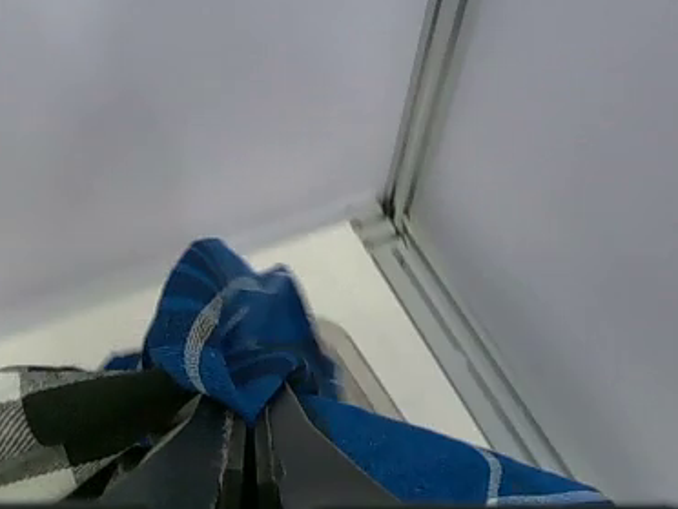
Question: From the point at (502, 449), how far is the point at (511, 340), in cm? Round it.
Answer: 11 cm

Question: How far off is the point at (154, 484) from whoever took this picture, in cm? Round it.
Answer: 8 cm

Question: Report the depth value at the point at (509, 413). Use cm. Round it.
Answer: 71 cm

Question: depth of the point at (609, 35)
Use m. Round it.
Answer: 0.50 m

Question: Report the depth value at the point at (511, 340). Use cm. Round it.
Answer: 73 cm

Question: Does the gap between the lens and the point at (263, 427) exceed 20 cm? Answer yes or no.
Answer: no

